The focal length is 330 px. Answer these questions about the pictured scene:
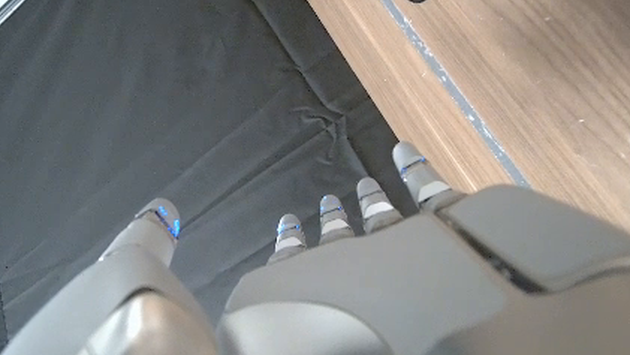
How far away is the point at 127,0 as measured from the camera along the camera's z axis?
0.702 meters

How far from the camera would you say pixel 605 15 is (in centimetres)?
14.3

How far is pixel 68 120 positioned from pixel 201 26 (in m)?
0.357

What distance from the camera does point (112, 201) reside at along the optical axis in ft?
2.058

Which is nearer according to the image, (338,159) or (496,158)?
(496,158)

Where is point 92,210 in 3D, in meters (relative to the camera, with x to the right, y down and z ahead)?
(-0.452, 0.061, 0.633)

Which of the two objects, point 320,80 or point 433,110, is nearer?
point 433,110

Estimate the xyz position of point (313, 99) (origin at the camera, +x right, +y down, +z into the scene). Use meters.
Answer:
(-0.005, -0.128, 0.589)

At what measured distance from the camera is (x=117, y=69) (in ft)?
2.217

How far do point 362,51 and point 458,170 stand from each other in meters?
0.197

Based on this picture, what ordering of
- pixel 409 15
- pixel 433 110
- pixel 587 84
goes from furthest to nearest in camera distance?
pixel 433 110 → pixel 409 15 → pixel 587 84

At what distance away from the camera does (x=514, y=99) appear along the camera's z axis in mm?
226

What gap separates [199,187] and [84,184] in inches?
10.53

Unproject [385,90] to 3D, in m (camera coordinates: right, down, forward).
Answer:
(0.095, -0.112, 0.470)

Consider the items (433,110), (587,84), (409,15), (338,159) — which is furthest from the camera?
(338,159)

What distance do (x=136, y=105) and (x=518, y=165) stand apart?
0.663 metres

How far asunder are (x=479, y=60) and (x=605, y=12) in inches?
3.72

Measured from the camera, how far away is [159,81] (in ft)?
2.139

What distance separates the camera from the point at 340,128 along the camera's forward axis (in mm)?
573

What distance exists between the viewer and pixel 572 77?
0.175m

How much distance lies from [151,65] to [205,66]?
0.424 ft

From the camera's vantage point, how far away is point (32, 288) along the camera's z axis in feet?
2.062

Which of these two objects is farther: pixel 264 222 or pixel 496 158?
pixel 264 222
